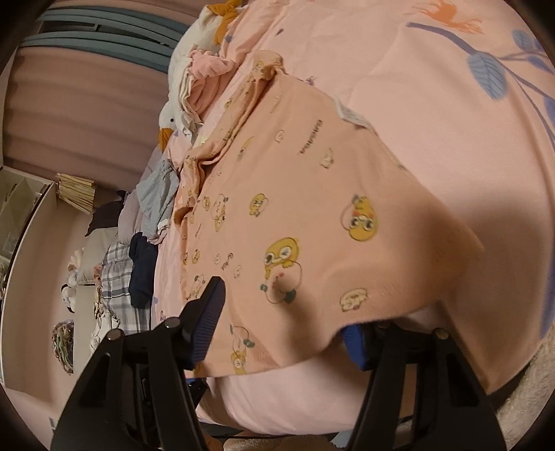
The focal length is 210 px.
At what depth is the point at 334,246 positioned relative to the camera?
0.389ft

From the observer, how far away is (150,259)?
0.676 metres

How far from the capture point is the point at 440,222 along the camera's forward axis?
74 millimetres

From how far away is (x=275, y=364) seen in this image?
12.7cm

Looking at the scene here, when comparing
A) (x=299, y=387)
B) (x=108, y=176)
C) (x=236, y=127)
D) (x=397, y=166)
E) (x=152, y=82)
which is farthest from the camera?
(x=108, y=176)

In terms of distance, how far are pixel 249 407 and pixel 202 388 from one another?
110 mm

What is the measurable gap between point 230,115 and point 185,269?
0.285 meters

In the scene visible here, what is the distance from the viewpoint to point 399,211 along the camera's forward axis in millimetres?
89

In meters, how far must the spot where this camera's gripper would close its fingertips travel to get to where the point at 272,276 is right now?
0.028

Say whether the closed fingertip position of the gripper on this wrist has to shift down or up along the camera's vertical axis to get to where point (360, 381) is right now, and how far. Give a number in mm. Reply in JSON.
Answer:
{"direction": "down", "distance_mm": 49}

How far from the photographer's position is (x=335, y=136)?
130 mm

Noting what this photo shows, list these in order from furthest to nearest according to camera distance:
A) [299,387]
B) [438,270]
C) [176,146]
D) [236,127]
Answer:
[176,146], [236,127], [299,387], [438,270]

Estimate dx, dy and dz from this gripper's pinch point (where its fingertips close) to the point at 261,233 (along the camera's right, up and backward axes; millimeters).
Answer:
(-15, 31, -52)

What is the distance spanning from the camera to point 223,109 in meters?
0.425

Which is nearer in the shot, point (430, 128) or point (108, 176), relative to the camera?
point (430, 128)

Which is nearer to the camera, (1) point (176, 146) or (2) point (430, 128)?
(2) point (430, 128)

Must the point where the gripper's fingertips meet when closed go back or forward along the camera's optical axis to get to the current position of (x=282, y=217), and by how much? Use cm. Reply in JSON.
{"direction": "forward", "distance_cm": 3.3}

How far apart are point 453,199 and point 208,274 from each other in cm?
26.6

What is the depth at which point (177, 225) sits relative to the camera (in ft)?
1.296

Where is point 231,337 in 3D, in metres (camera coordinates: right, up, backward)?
(-0.044, -0.103, -0.176)

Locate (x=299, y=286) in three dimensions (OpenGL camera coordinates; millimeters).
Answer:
(14, -39, -133)

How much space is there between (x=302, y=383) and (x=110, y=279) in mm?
1103

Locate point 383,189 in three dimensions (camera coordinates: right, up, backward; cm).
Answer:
(5.3, 1.9, -9.8)

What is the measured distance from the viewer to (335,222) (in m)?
0.121

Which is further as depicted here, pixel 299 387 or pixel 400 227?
pixel 299 387

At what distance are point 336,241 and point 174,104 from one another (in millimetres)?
684

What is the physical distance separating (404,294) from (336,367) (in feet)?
0.200
